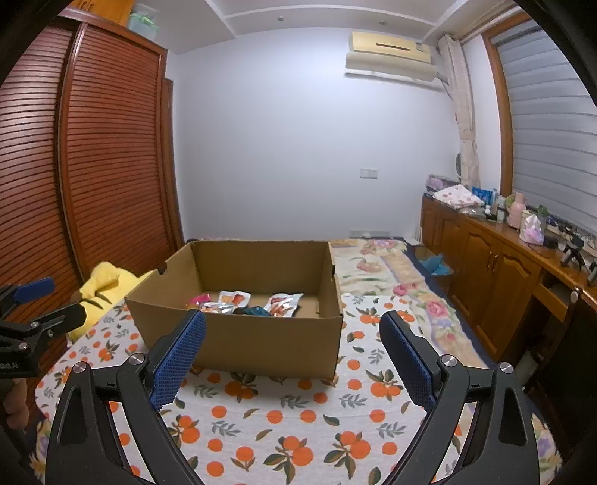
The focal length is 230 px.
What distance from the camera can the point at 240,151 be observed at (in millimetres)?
1988

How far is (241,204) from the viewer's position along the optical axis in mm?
2183

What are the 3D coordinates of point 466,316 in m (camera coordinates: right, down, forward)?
(1.252, 0.497, 1.252)

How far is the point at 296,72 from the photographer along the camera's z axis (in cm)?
166.5

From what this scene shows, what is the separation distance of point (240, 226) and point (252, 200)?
0.994 ft

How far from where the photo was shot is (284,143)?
6.368 ft

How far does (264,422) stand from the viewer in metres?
0.221

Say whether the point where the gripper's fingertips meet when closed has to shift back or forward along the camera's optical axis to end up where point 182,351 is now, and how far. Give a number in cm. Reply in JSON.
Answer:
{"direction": "back", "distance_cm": 4.7}

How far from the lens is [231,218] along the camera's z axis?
88.41 inches

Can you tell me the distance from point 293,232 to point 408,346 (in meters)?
2.186

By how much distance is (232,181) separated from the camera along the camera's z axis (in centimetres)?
210.4

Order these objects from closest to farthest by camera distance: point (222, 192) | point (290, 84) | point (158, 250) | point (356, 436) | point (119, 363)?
point (356, 436)
point (119, 363)
point (158, 250)
point (290, 84)
point (222, 192)

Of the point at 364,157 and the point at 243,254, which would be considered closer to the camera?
the point at 243,254

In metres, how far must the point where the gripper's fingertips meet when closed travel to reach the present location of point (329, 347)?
0.159

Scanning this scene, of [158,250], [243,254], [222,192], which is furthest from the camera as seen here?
[222,192]

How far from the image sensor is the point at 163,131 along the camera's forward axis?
3.602ft

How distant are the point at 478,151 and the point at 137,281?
247.8 cm

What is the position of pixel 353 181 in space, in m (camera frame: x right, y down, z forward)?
(0.563, -0.608, 2.025)

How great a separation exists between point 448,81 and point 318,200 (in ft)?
5.882

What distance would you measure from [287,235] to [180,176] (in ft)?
4.230

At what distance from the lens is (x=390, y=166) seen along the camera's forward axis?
1929 millimetres

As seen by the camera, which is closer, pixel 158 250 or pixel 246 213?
pixel 158 250

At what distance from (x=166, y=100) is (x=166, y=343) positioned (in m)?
2.414

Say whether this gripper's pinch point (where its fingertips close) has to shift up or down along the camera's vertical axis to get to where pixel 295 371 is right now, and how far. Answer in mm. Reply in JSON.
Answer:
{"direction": "down", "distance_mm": 133}

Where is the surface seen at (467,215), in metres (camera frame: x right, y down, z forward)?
(1.243, -0.223, 1.272)

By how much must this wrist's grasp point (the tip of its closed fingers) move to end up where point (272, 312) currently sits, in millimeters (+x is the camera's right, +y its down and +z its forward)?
(-37, 81, 277)

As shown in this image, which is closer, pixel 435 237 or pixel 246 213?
pixel 435 237
